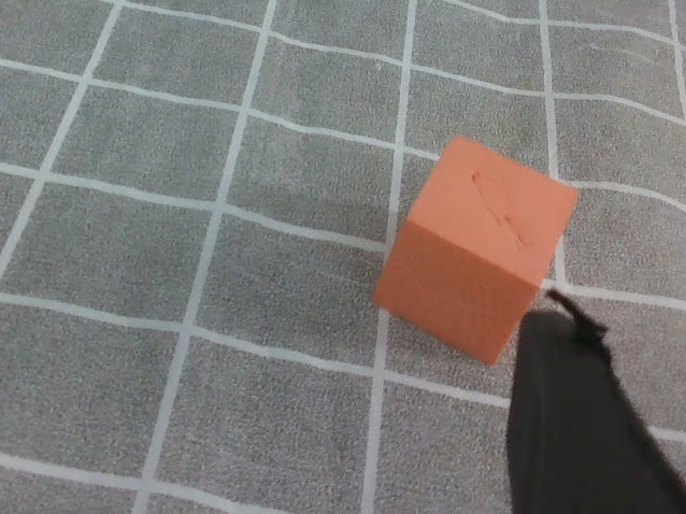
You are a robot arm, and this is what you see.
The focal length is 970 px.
The orange block at pixel [477, 245] has a depth from the camera of 22.6 cm.
In reality, the orange block at pixel [477, 245] is 3.4 cm wide.
The length of the orange block at pixel [477, 245] is about 4.8 cm.
